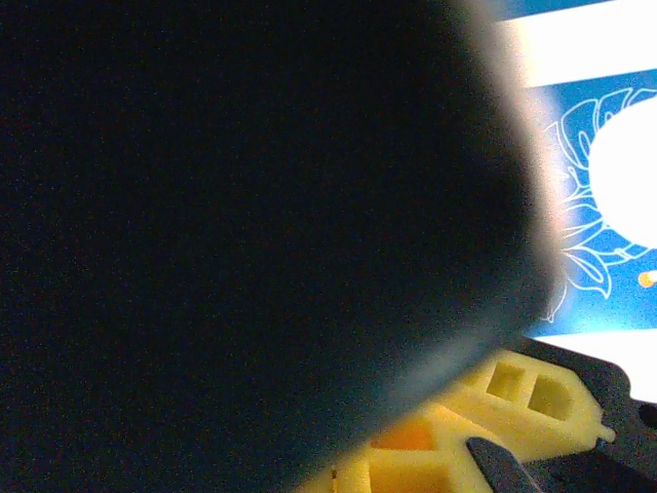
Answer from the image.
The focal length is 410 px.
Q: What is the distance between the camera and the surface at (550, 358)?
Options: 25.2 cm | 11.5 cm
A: 11.5 cm
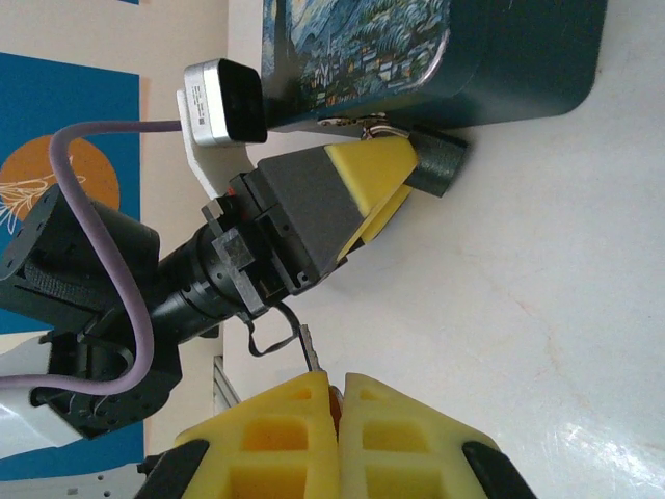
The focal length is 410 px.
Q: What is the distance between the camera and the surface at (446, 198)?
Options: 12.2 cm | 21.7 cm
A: 21.7 cm
